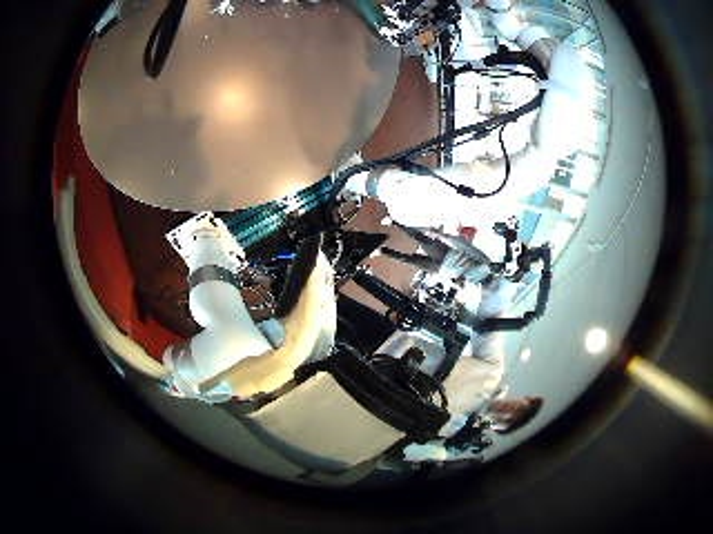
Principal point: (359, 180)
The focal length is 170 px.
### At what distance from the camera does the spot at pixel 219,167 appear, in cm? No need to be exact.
24 cm

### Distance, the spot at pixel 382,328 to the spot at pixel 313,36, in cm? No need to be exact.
96 cm

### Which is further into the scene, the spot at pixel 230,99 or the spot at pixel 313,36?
the spot at pixel 313,36

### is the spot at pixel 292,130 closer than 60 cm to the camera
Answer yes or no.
yes

